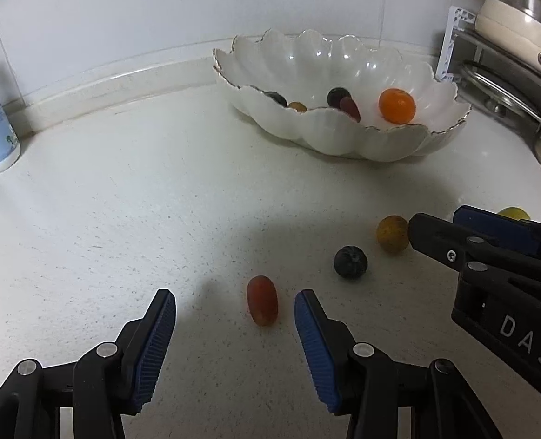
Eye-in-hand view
Looking from the camera, how much further away is the surface at (477, 206) than the surface at (345, 355)?
Answer: 15.5 centimeters
How far is the surface at (218, 201) from me, looking through this camera?
Answer: 22.1 centimeters
Of the two, the surface at (269, 43) and the surface at (271, 137), which is closest to the camera?
Answer: the surface at (271, 137)
is the surface at (216, 222) more distant from the lens than the surface at (375, 15)
True or false?
Answer: false
Measure the straight-line distance from the surface at (216, 222) to the surface at (345, 355).
Answer: 14.9 centimeters
